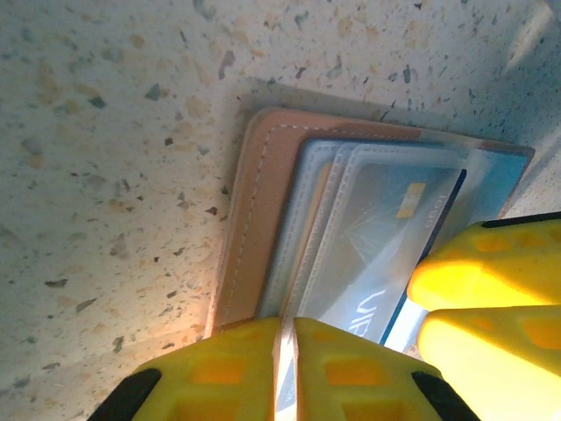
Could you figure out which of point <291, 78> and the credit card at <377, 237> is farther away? That's the credit card at <377, 237>.
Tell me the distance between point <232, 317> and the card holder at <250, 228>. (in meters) Close to 0.025 meters.
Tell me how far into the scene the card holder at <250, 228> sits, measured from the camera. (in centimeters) Estimated at 7.4 centimeters.
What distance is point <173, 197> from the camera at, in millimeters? The camera is 66 millimeters from point <173, 197>.
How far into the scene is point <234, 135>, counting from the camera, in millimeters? Around 68 millimeters.
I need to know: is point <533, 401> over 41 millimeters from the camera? yes
